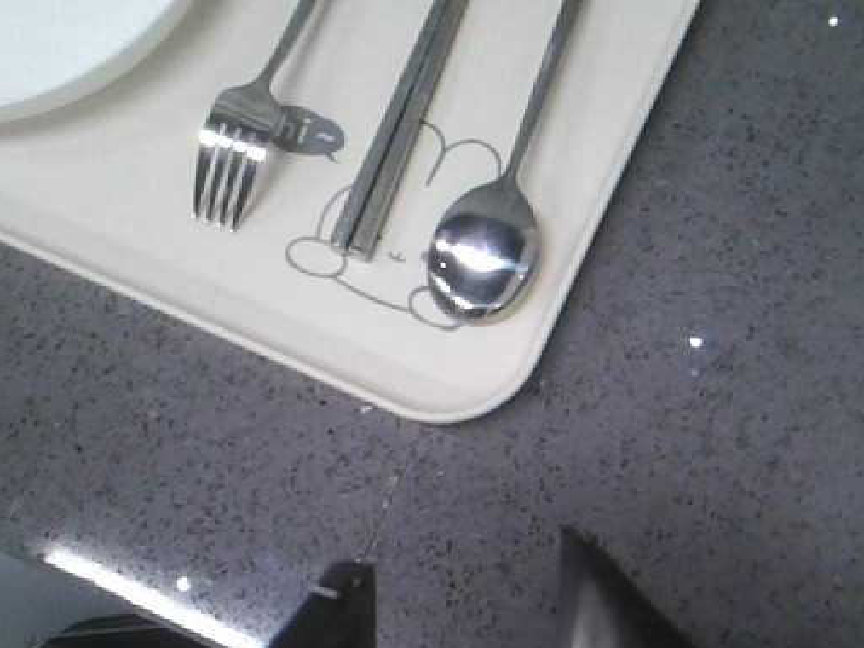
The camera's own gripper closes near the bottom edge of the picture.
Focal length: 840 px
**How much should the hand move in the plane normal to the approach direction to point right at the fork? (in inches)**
3.1 inches to the left and 2.2 inches up in the tool frame.

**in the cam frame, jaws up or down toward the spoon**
Up, as the camera sees it.

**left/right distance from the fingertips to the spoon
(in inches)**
Close to 0.2 inches to the right.

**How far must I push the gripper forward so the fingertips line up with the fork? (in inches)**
Approximately 8.4 inches.

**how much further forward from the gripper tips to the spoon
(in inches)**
Estimated 7.3 inches.

